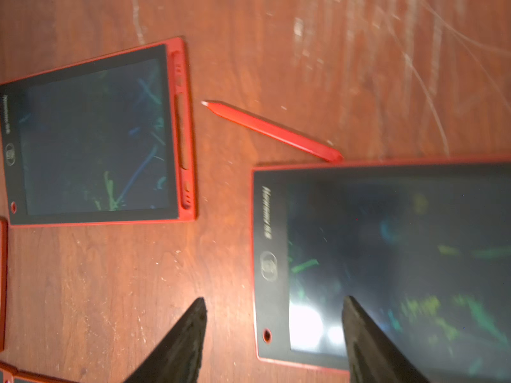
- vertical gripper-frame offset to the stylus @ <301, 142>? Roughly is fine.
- up: 2 inches
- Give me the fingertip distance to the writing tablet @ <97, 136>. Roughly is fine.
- 8 inches
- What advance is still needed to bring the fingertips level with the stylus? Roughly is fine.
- 4 inches
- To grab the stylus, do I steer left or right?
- right
